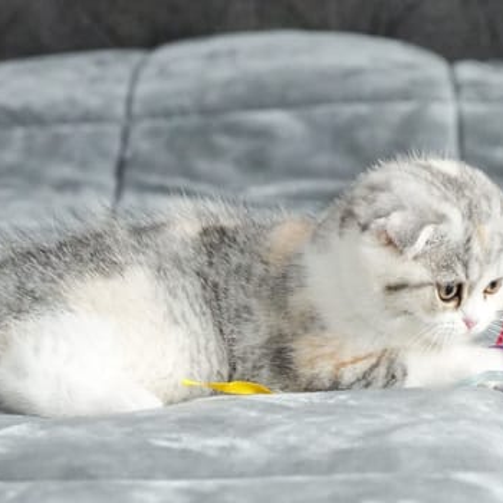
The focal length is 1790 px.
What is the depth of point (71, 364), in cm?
81.8
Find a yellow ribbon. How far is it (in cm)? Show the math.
Location: (232, 387)
Endpoints: (181, 382), (272, 391)
Size in the image = √((272 - 181)² + (391 - 382)²) = 91 px
Real size ≈ 4.3 cm
Depth = focal length × real size / size in the image = 1790 × 4.3 / 91 = 84.6 cm
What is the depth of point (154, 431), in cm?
75.4
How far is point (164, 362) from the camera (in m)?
0.865
